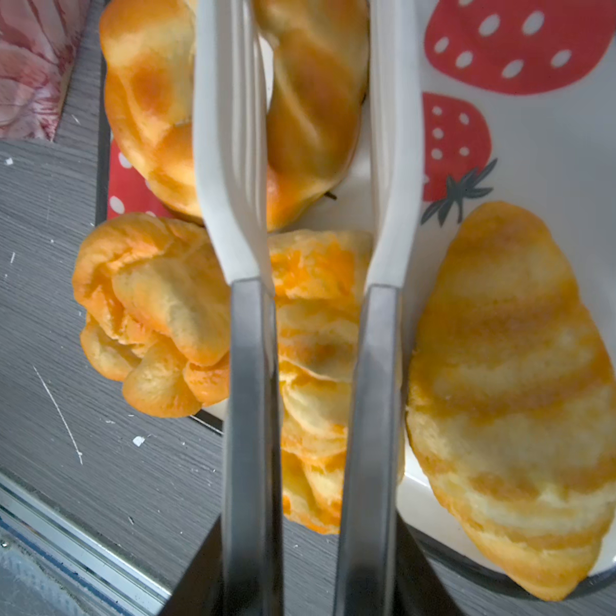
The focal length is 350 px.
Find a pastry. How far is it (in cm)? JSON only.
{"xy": [519, 416], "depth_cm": 9.9}
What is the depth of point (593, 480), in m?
0.096
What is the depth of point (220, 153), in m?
0.072
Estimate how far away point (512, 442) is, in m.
0.100
